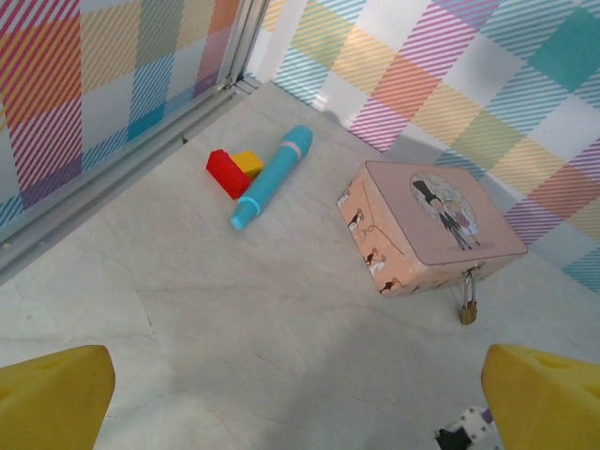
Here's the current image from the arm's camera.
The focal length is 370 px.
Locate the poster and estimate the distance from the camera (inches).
I can't find the poster in this picture.
Now find how far the spot at pixel [357, 412] is from the padlock at [468, 305].
9.6 in
I want to know how far the spot at pixel [273, 305] is from the camera.
16.5 in
Could you check if the spot at pixel [36, 411] is closer to the camera than 1 in? Yes or no?
no
